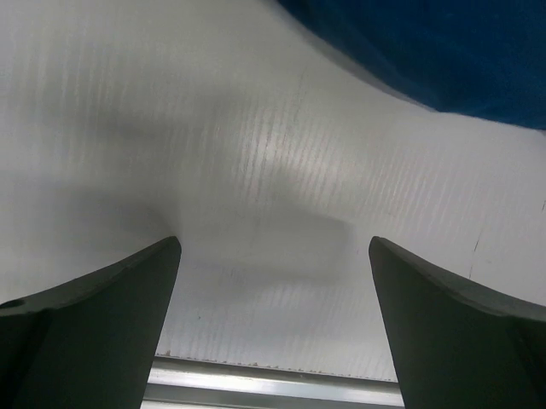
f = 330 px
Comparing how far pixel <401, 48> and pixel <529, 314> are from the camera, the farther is pixel <401, 48>.
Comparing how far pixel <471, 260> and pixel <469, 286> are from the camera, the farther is pixel <471, 260>.
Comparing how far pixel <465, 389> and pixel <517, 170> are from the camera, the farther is pixel <517, 170>.
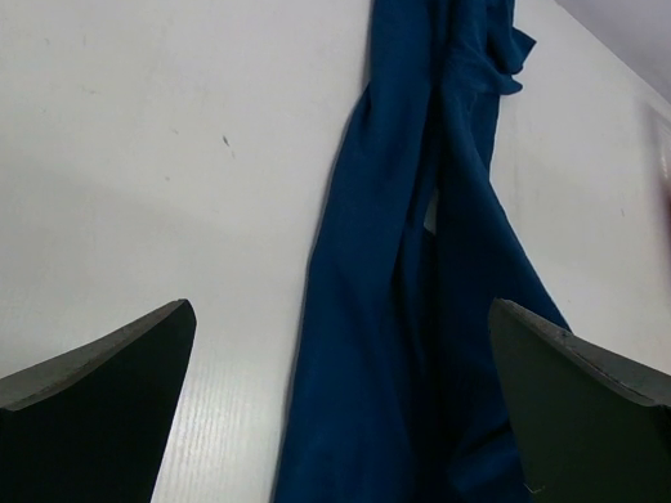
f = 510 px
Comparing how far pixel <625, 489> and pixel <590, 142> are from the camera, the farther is pixel <590, 142>.
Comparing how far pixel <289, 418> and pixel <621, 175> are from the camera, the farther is pixel <621, 175>.
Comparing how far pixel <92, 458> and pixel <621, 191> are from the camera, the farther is pixel <621, 191>.
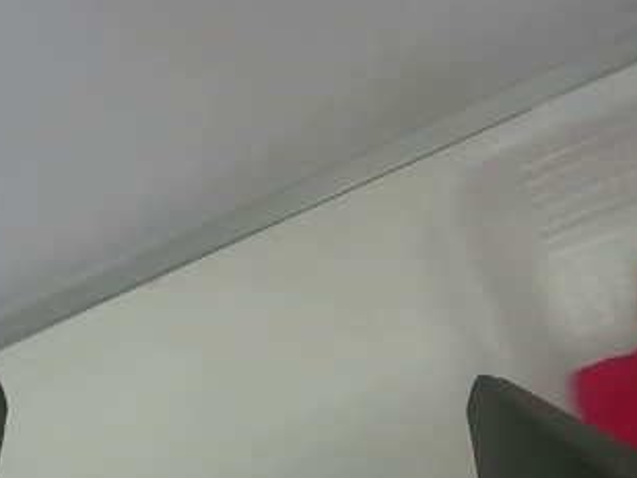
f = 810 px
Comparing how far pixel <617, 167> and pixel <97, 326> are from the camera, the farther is pixel <97, 326>.
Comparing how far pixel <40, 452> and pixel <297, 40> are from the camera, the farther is pixel <40, 452>.
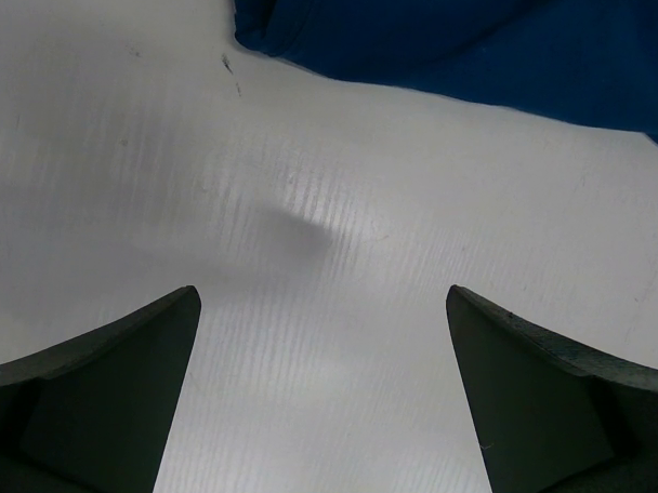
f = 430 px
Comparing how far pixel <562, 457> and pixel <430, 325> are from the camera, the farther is pixel <430, 325>.
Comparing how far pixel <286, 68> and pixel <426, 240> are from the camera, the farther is pixel <426, 240>.
